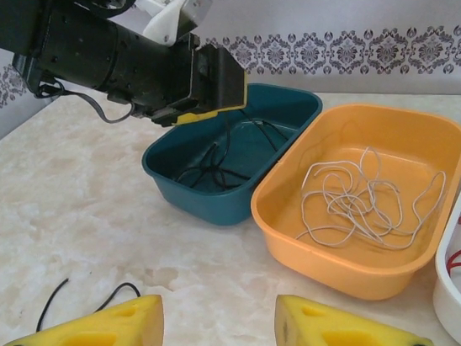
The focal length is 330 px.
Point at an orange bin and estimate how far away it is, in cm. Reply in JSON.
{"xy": [417, 145], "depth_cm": 40.2}
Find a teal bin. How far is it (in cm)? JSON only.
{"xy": [238, 130], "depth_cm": 54.3}
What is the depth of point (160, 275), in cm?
36.0
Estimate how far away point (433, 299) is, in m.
0.272
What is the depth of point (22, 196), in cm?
52.1
